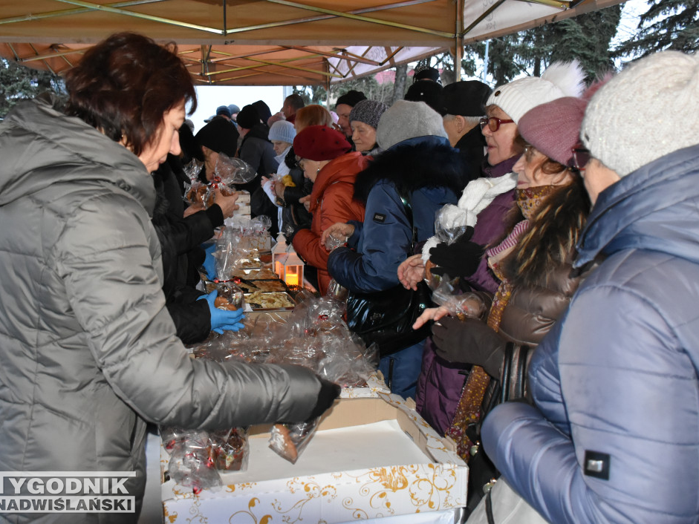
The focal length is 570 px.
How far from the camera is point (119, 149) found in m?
1.24

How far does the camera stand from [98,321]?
112 cm

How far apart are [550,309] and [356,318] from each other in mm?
1364

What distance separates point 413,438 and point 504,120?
1.45 m

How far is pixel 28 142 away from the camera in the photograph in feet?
4.00

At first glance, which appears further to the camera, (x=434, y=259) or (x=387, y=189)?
(x=387, y=189)

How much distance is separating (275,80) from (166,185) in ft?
27.3

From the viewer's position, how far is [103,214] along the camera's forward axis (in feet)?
3.78

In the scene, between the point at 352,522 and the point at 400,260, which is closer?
the point at 352,522

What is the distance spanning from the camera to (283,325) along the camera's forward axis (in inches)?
106

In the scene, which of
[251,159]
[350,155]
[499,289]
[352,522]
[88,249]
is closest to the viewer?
[88,249]

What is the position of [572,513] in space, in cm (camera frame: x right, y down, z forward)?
(38, 43, 96)

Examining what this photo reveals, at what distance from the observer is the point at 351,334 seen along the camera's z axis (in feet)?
8.60

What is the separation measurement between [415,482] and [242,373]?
64 cm

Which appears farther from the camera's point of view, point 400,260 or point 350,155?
point 350,155

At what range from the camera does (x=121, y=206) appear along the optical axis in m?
1.19

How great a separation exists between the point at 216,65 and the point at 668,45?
9940 mm

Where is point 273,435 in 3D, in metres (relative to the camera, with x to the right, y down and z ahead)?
(-0.23, 0.52, 1.72)

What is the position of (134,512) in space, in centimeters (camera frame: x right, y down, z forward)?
(-52, 61, 140)

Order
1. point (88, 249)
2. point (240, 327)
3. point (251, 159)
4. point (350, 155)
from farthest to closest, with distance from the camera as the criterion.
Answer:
point (251, 159) → point (350, 155) → point (240, 327) → point (88, 249)

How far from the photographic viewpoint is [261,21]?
5.48 meters

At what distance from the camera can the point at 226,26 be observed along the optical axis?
5423 millimetres

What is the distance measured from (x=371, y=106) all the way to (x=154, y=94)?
2816 mm
